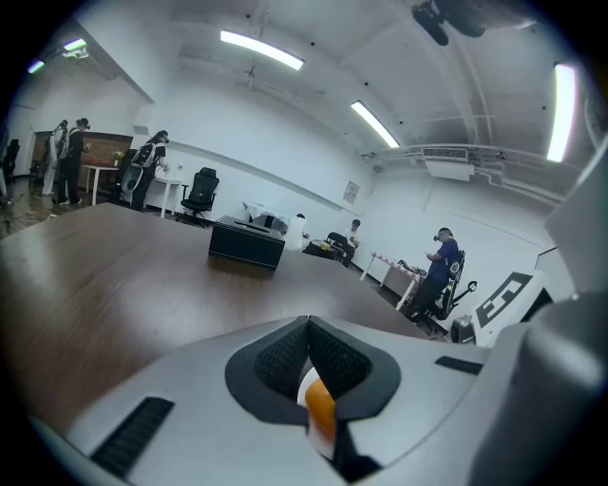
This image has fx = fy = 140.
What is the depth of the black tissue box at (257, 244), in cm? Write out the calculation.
Real span ≈ 21.9 cm
Endpoints: (212, 234), (282, 250)
Span in the image = √((282 - 212)² + (250 - 234)²) = 72 px
Distance from the camera = focal length · real span / span in the image = 140 · 21.9 / 72 = 42.6 cm
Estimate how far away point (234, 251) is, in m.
0.408
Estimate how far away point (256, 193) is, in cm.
331.5
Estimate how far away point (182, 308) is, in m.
0.193
